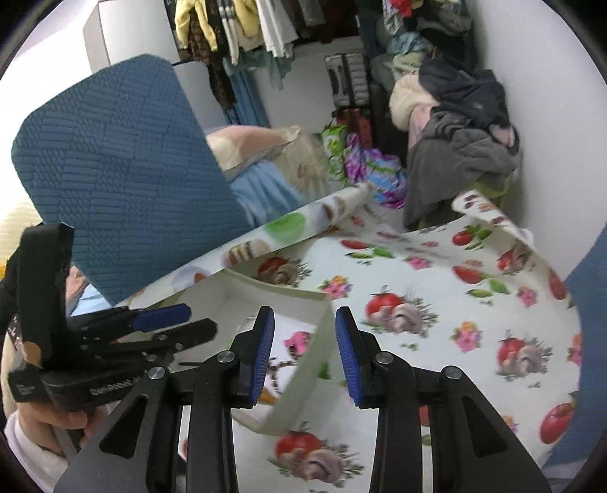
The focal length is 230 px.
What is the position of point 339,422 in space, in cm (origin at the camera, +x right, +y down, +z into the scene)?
(5.0, 22.0, 24.4)

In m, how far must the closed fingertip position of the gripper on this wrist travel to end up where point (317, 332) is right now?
0.125

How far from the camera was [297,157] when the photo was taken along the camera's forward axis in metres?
0.756

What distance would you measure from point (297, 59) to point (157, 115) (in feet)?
6.603

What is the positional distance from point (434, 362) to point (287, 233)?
34.3 centimetres

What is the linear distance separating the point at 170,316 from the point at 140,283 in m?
0.217

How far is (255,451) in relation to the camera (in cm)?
23.3

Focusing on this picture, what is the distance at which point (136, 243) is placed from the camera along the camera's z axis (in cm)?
32.1

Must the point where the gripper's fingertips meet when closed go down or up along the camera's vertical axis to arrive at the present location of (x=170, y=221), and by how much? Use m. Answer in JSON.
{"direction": "up", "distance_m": 0.095}

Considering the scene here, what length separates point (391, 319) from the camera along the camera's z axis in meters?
0.333

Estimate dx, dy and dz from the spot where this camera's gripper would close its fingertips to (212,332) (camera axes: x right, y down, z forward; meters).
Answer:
(-0.071, 0.025, 0.037)

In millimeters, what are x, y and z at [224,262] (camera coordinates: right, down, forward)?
(-121, 15, 354)

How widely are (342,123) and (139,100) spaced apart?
1.427m

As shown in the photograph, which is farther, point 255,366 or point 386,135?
point 386,135

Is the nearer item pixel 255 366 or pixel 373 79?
pixel 255 366

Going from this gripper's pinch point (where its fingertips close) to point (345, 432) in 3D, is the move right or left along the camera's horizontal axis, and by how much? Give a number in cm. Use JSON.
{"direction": "right", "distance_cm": 5.6}

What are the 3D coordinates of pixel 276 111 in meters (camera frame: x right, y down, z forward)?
(-0.260, -1.506, 2.149)

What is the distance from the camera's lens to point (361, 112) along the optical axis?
1314 millimetres

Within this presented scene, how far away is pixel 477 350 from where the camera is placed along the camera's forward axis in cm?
25.6

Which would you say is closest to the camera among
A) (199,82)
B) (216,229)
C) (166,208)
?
(166,208)

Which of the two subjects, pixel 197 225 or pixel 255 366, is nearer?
pixel 255 366

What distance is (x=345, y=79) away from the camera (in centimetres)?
117.7

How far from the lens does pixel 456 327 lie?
0.962 ft

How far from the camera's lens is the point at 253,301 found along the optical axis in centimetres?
39.7

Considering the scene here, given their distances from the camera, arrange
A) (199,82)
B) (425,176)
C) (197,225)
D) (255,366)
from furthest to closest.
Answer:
(199,82) > (425,176) > (197,225) > (255,366)

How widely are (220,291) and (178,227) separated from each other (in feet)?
0.479

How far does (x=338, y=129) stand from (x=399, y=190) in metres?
0.526
